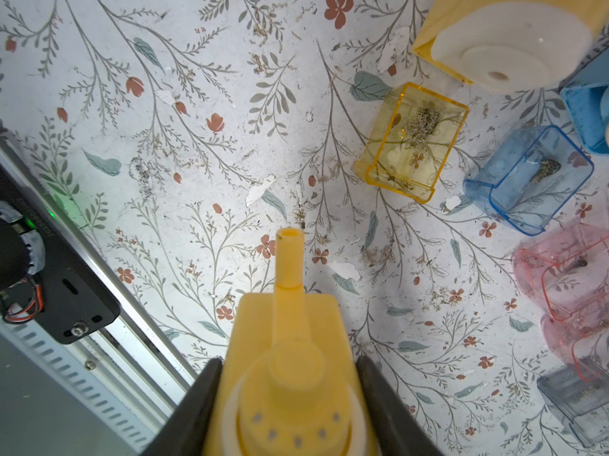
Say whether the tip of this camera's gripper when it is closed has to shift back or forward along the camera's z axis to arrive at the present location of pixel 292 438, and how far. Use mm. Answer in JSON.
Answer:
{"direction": "back", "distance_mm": 40}

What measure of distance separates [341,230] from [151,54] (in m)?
0.18

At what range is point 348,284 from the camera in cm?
23.1

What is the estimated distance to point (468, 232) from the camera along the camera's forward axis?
217mm

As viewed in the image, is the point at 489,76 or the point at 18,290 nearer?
the point at 489,76

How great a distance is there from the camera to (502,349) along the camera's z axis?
26.5 cm

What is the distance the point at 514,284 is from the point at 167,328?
324 mm

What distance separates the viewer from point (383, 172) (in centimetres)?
19.5

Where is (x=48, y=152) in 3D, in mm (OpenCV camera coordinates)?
(-188, -52, 180)

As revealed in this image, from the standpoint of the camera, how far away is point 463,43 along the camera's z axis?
11.3cm

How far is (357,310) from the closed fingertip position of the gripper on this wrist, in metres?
0.16

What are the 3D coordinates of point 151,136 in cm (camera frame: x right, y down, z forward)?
(-11.0, -6.2, 18.0)

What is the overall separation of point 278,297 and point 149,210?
0.534 feet

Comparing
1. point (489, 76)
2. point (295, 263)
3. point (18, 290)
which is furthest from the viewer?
point (18, 290)

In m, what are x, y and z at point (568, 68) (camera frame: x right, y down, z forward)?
(0.105, -0.059, 0.104)

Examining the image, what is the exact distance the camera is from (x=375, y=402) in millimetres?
75

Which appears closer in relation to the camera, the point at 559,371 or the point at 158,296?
the point at 158,296

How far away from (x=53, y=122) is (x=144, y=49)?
0.09 m

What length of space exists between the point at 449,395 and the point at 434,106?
0.28 meters

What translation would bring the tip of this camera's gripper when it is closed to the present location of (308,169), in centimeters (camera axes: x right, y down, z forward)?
(0.6, -9.1, 9.7)

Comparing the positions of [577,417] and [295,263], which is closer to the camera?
[295,263]

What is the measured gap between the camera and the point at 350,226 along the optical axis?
0.21 metres

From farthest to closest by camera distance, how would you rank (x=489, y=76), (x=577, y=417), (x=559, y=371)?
(x=559, y=371) > (x=577, y=417) > (x=489, y=76)

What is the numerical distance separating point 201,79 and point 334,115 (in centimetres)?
9.3

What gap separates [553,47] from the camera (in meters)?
0.10

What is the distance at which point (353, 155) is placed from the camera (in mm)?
191

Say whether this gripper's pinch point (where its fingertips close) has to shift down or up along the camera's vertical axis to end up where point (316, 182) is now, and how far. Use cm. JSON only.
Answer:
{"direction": "up", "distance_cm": 8.3}
